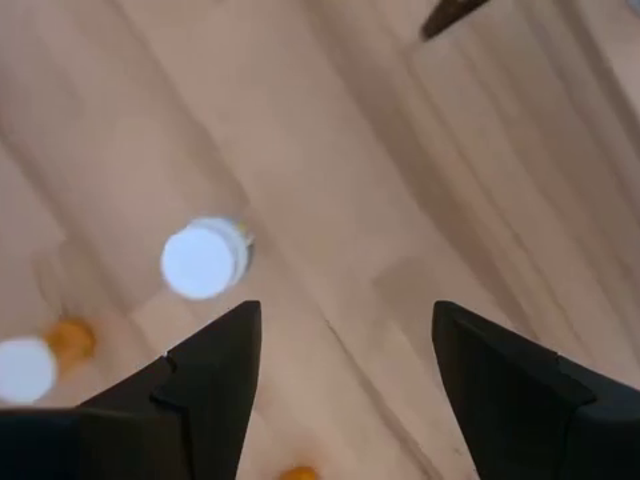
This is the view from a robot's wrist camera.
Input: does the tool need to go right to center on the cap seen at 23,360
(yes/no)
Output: no
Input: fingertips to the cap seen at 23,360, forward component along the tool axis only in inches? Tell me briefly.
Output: 5.7 inches more.
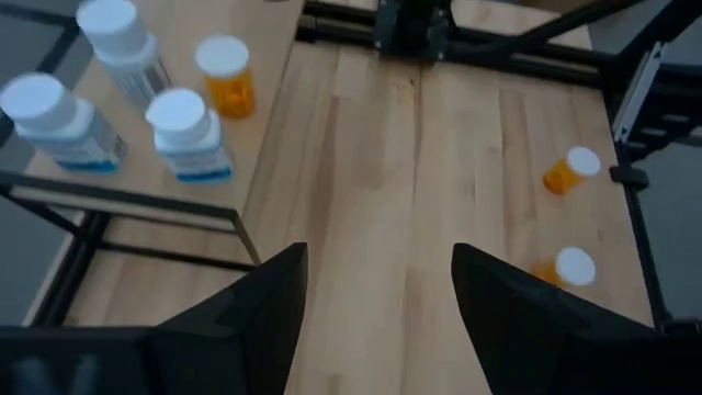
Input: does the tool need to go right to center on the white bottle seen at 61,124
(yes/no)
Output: no
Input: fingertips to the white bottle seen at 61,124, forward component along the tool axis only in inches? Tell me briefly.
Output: 6.5 inches more.
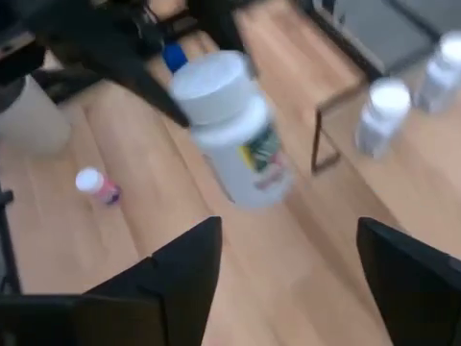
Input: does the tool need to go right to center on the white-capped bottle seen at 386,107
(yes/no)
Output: yes
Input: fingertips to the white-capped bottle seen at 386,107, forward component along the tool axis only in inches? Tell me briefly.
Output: 8.6 inches more.
